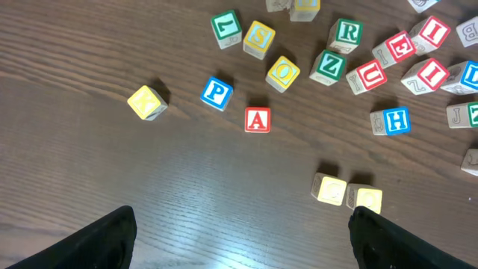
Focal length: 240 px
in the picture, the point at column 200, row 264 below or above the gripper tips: Below.
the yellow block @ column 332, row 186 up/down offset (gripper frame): 110 mm down.
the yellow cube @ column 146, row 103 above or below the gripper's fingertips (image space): Above.
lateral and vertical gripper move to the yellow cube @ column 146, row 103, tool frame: 111 mm to the left; 21 mm down.
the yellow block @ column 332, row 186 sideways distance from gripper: 110 mm to the right.
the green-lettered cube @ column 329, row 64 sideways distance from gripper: 106 mm to the right.
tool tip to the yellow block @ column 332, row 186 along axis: 161 mm.
